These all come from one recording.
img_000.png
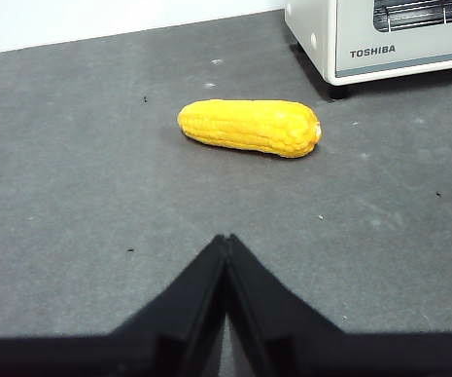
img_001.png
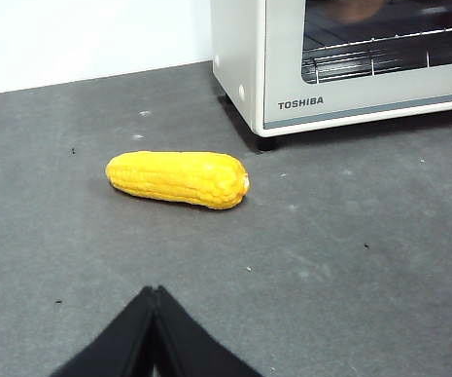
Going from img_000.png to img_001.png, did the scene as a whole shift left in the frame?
yes
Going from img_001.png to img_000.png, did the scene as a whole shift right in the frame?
yes
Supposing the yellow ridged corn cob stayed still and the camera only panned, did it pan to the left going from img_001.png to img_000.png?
yes
